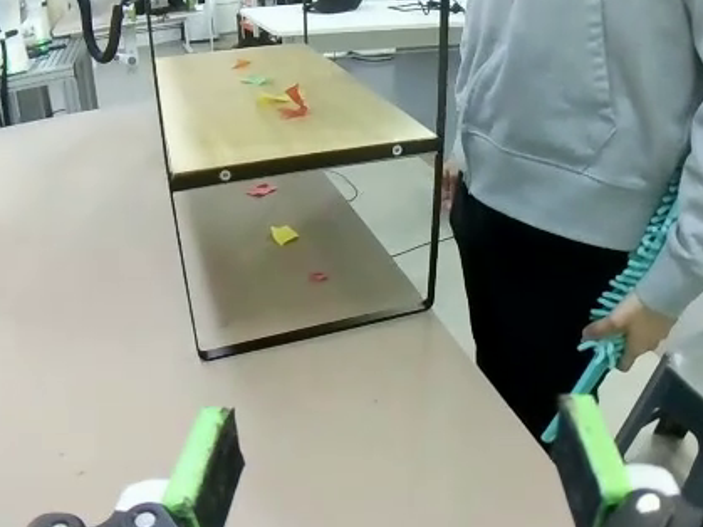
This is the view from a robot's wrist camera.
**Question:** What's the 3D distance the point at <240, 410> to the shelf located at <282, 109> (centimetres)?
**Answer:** 25.7 centimetres

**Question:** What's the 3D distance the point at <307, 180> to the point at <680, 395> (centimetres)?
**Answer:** 83.3 centimetres

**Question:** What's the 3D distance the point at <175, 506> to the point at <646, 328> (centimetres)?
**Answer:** 61.7 centimetres

